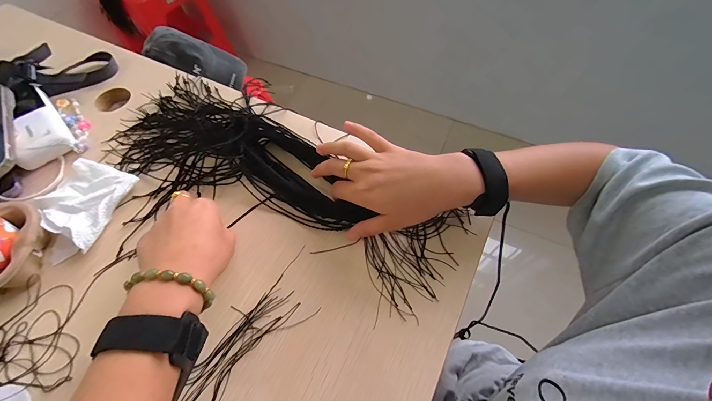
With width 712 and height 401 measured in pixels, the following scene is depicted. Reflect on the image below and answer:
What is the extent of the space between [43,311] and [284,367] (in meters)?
0.269

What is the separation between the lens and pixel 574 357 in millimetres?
251

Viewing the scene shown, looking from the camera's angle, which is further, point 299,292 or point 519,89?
point 519,89

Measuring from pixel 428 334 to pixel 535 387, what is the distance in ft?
0.317

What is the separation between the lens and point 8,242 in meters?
0.324

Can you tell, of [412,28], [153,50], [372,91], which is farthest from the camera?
[372,91]

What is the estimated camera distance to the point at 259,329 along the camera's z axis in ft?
1.047

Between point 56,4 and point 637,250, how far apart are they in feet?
6.130

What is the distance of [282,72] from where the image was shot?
1.713m

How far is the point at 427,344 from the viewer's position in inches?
12.23

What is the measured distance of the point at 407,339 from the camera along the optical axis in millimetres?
314

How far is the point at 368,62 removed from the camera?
194.7cm

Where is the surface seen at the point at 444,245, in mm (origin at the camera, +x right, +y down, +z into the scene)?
(102, 52, 363)

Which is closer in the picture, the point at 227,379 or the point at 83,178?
the point at 227,379

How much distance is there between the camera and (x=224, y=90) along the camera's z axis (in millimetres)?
498

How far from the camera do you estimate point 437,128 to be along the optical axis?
1605 millimetres

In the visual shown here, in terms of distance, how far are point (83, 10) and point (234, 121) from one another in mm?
1481

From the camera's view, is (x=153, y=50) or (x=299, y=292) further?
(x=153, y=50)

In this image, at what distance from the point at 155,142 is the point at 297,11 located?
1564mm

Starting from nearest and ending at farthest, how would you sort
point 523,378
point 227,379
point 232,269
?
point 523,378, point 227,379, point 232,269

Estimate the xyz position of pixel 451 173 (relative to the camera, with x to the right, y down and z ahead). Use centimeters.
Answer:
(8.8, -2.5, 29.0)

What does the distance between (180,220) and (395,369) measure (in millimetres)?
246

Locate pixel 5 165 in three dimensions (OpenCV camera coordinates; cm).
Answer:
(-43.6, -4.4, 39.0)
